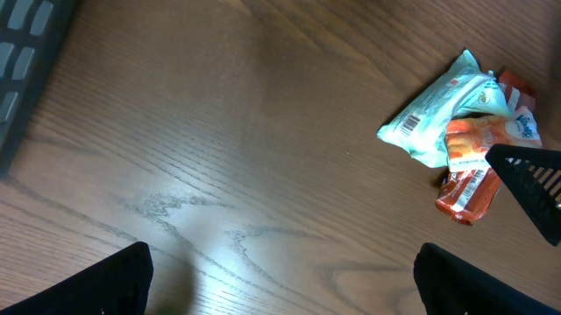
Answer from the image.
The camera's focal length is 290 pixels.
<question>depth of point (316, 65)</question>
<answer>28.6 cm.</answer>
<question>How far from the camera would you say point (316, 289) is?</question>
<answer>33.1 cm.</answer>
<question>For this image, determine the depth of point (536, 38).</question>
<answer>31.0 cm.</answer>
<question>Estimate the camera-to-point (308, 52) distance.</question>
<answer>28.3 cm.</answer>
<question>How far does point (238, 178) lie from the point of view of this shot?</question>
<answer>29.7 cm.</answer>
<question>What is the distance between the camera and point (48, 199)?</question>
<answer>27.8 cm.</answer>
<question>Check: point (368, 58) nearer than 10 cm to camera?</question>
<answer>Nope.</answer>
